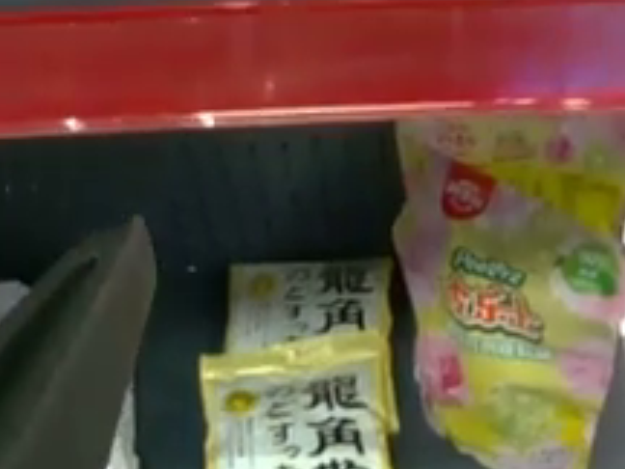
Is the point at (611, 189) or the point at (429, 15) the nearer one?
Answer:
point at (429, 15)
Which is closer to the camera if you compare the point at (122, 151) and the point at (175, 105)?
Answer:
point at (175, 105)
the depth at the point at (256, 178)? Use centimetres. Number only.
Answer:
72.6
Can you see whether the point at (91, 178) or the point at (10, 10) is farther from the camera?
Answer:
point at (91, 178)
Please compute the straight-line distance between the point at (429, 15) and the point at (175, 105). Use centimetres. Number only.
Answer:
8.8
